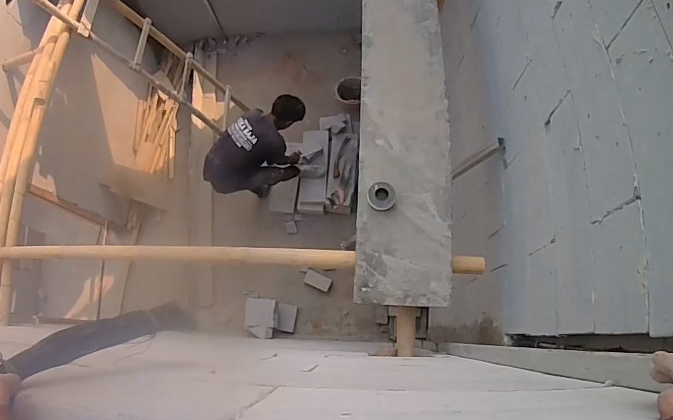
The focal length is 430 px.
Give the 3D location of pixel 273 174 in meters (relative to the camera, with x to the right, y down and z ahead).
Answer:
(-0.415, -0.245, 2.844)

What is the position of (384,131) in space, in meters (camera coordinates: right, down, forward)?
(0.163, -0.272, 1.450)

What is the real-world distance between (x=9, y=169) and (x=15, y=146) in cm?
12.8

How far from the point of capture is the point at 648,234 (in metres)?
0.633

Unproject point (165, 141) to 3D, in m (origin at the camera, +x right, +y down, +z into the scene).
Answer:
(-1.600, -0.697, 3.813)

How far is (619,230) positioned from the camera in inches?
28.95

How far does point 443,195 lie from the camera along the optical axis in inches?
53.73

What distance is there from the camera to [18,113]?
1769mm

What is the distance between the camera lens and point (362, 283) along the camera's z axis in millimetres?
1279

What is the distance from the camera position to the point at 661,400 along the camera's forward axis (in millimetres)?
199

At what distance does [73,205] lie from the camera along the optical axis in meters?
2.978

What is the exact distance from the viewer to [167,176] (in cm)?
373.2

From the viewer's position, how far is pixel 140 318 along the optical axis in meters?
0.442

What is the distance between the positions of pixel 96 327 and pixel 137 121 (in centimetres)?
388.9
